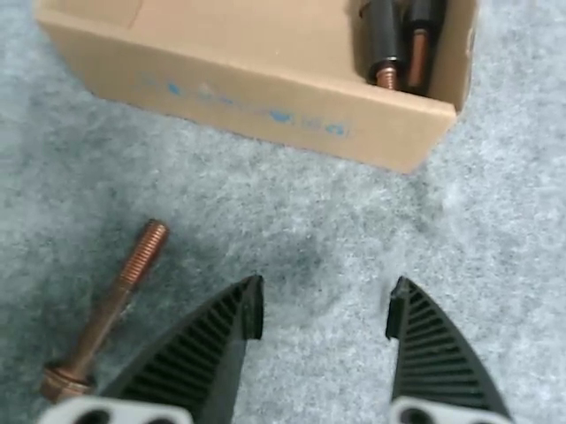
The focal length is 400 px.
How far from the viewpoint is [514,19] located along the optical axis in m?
0.209

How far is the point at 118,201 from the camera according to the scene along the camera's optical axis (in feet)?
0.568

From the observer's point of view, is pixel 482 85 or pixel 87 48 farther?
pixel 482 85

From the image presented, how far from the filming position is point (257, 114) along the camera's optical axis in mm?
163

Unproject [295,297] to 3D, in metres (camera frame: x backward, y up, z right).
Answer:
(-0.162, -0.034, 0.001)

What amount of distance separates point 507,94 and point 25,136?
227mm

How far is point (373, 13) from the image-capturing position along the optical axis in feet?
0.623

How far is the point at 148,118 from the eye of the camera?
185mm

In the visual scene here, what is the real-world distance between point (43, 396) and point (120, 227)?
67 millimetres

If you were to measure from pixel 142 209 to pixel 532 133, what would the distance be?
18.2 centimetres

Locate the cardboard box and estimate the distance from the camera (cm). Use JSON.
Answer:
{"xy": [264, 88], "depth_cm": 14.5}

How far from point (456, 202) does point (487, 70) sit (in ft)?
0.243

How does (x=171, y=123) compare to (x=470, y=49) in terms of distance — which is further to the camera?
(x=171, y=123)

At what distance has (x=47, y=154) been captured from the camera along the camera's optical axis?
179 millimetres

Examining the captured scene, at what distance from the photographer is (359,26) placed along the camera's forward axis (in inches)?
7.94

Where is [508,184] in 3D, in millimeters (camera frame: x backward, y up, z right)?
(-180, 13, 97)

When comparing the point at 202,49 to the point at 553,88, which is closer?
the point at 202,49

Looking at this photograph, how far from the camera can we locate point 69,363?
14.6 cm

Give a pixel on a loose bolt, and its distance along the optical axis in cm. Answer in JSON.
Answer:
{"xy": [110, 304], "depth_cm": 15.4}
